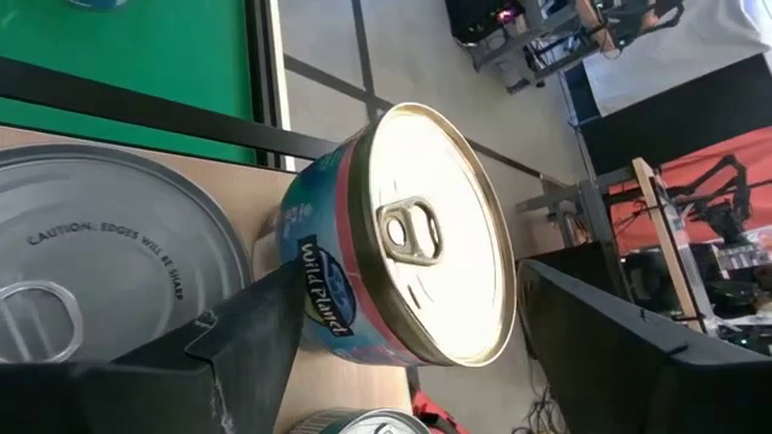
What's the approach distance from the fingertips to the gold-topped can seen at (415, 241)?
about 0.6 inches
